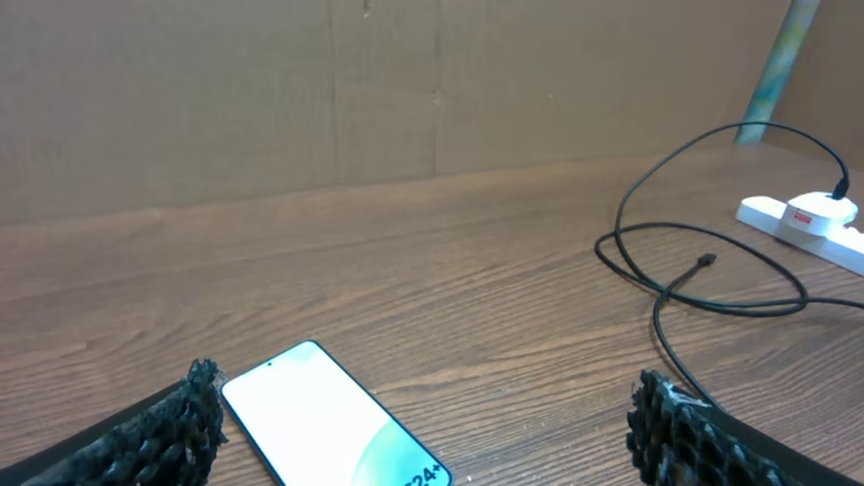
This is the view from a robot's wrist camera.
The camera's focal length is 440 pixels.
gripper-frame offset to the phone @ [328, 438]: Left by 2.5 inches, then down by 6.0 inches, then forward by 4.6 inches.
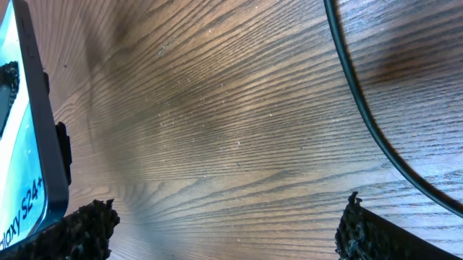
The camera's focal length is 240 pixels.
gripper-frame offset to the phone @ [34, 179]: Left by 3.1 inches, then up by 0.5 inches, then forward by 0.2 inches.
